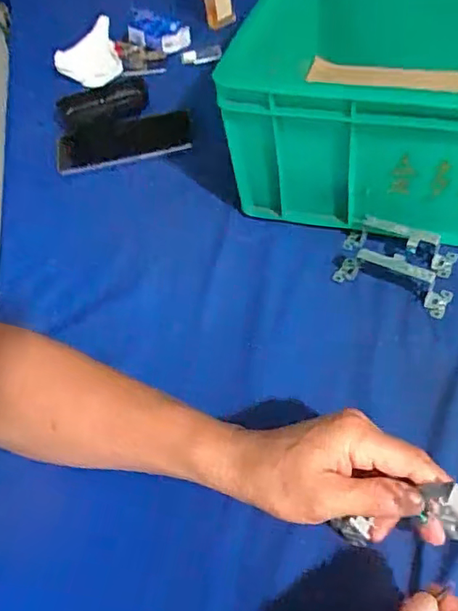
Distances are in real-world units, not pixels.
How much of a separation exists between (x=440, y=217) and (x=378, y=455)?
0.875ft

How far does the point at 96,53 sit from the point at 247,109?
378 millimetres

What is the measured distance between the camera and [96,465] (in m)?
0.39

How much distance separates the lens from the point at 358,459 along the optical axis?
0.977 feet

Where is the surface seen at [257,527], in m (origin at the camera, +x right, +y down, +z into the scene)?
(0.020, 0.158, 0.357)

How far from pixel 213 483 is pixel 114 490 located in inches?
3.55

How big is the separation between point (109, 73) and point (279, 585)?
0.65 m

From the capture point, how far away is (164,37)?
2.440 ft

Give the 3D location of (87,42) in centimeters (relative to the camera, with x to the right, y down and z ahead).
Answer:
(-17.6, -32.9, 74.1)

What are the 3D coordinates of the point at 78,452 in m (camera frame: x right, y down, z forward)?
(-0.108, 0.108, 0.383)

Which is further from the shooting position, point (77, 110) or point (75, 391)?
point (77, 110)

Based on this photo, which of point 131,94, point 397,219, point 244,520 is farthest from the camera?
point 131,94

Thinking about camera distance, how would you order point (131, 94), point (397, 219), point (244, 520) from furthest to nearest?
point (131, 94)
point (397, 219)
point (244, 520)

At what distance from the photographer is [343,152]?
45.7 centimetres

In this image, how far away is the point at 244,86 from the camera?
1.437 feet

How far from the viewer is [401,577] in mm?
315

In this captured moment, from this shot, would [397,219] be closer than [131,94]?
Yes

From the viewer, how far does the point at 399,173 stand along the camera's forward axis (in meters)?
0.46

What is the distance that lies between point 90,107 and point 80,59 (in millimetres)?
73

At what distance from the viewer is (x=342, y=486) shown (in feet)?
0.97

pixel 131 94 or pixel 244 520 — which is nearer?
pixel 244 520

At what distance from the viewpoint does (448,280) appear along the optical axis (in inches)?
18.47

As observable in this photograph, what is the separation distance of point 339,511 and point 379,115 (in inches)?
11.77
